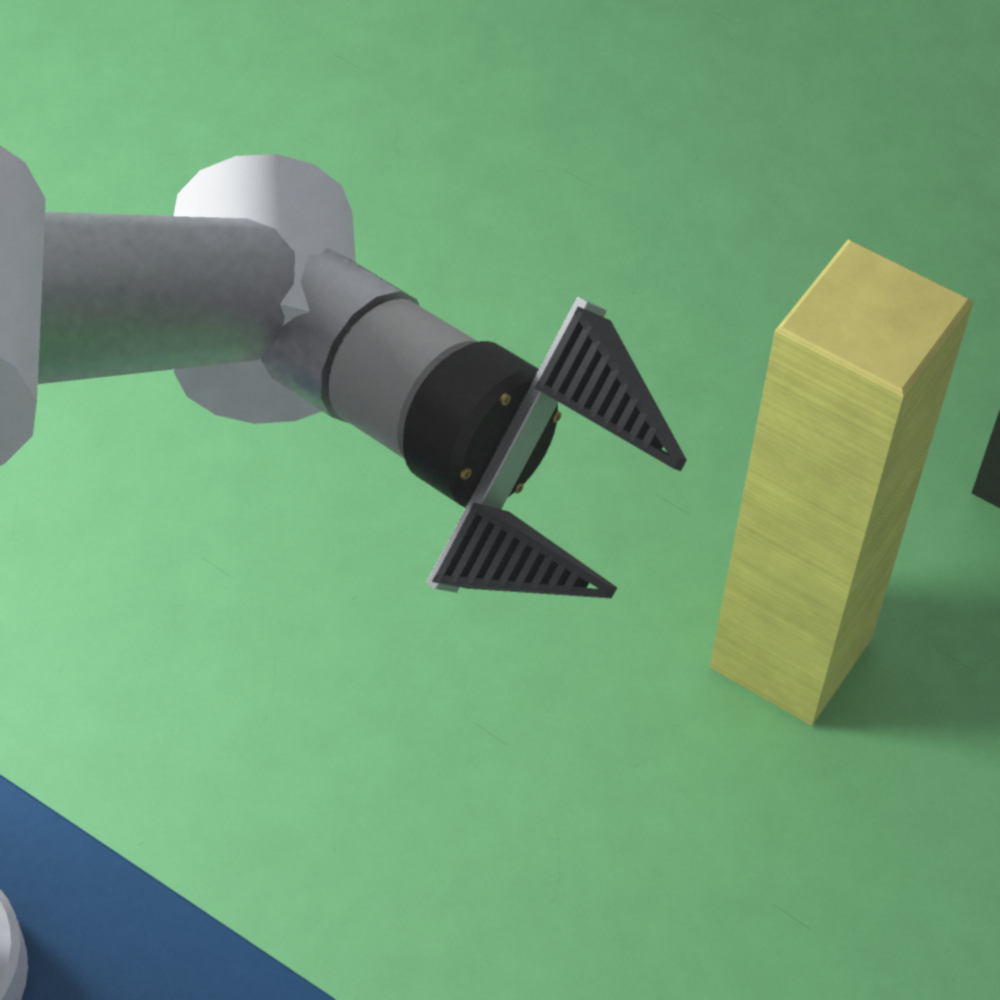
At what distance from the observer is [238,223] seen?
0.931 metres

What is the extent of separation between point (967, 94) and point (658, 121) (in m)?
0.375

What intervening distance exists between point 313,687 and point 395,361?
1253mm

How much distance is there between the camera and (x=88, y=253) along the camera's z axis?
0.780 m

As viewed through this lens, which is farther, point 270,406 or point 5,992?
point 5,992

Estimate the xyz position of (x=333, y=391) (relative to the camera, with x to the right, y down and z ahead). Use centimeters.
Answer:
(-7.0, -4.6, 93.0)

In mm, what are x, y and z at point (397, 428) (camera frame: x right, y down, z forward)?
(-42, -29, 909)

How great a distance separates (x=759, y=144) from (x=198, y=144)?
651 mm

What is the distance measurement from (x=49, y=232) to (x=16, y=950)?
1.602ft

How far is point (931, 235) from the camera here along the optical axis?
2497 mm

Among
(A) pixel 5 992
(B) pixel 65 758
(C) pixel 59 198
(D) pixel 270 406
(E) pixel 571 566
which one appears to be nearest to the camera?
(E) pixel 571 566

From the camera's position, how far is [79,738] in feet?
6.867

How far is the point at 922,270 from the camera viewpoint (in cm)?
246.6

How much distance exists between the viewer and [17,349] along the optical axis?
69.5cm

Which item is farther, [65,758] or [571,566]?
[65,758]

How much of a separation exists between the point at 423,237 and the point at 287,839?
2.485ft

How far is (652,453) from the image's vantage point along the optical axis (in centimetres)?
86.8

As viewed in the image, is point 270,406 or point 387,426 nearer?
point 387,426

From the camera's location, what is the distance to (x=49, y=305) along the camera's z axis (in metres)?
0.748

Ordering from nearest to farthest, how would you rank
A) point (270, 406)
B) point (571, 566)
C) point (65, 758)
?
point (571, 566) → point (270, 406) → point (65, 758)

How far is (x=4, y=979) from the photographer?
3.651ft

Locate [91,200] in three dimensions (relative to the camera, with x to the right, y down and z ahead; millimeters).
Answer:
(-461, -338, 2497)

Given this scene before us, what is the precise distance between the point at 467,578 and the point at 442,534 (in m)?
1.345
